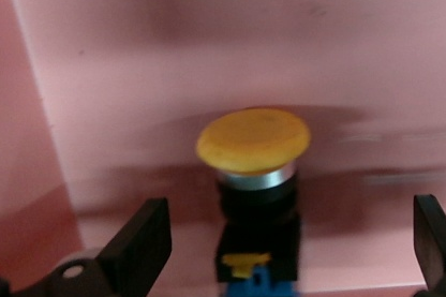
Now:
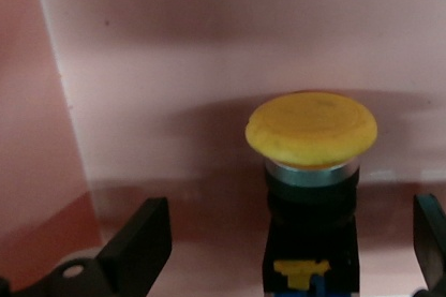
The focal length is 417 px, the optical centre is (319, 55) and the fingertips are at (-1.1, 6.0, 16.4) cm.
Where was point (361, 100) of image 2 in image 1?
[300, 114]
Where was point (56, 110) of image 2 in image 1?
[35, 122]
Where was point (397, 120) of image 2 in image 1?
[331, 130]
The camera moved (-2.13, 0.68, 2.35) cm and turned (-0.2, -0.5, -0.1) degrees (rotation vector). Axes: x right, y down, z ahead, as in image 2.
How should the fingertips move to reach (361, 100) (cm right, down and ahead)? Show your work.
In image 1: (300, 114)
Lens distortion: small
Without the rotation = (300, 114) rotated by (0.2, 0.5, 0.1) degrees = (304, 112)
Disparity in x = 304 - 361 = -57 px
Pixels from centre = 304 - 319 = -15 px
Depth = (focal length · move right - pixels from centre · move ahead) / disparity = (417 · (-2.13) - (-15) · 2.35) / (-57) = (-888.21 - (-35.25)) / (-57) = -852.96 / (-57) = 15.0 cm
Right of the camera = (x - centre x) · depth / focal length = (361 - 319) · 15.0 / 417 = 1.5 cm
Down from the camera = (y - centre y) · depth / focal length = (100 - 55) · 15.0 / 417 = 1.6 cm
Offset = (right, down, depth) - fingertips = (1.5, 1.6, 15.0) - (-1.1, 6.0, 16.4) = (2.6, -4.4, -1.4) cm
Would the fingertips close on that exact spot? no
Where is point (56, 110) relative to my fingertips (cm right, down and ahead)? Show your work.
In image 1: (35, 122)
Lens distortion: small
Without the rotation = (35, 122) rotated by (0.2, 0.5, 0.1) degrees = (40, 120)
Disparity in x = 40 - 56 = -16 px
Pixels from centre = 40 - 319 = -279 px
Depth = (focal length · move right - pixels from centre · move ahead) / disparity = (417 · (-2.13) - (-279) · 2.35) / (-16) = (-888.21 - (-655.65)) / (-16) = -232.56 / (-16) = 14.5 cm
Right of the camera ≈ -9.3 cm
Down from the camera ≈ 2.0 cm
Offset = (right, down, depth) - fingertips = (-9.3, 2.0, 14.5) - (-1.1, 6.0, 16.4) = (-8.2, -4.0, -1.9) cm
Would the fingertips close on that exact spot? no
